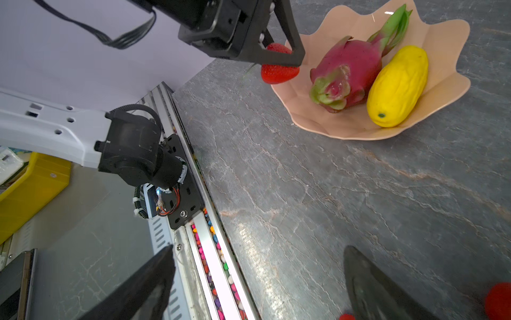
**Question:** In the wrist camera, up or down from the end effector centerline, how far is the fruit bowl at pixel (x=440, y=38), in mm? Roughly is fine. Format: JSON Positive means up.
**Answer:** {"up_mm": 110}

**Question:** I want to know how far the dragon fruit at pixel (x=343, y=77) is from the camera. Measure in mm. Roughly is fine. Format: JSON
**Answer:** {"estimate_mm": 237}

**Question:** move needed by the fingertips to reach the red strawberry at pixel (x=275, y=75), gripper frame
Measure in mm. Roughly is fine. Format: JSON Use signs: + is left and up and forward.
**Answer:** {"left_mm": -22, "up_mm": 73, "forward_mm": 137}

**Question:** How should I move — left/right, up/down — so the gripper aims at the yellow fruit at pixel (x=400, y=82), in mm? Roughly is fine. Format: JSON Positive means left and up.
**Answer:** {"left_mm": -169, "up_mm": 63}

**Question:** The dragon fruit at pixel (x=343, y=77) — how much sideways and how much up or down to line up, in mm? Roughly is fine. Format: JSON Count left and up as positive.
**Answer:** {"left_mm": -117, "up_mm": 66}

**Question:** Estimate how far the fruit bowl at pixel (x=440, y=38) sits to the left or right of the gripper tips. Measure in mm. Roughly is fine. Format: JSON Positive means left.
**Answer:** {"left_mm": -254}

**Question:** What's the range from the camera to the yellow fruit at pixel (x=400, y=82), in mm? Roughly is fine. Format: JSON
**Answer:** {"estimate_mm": 209}

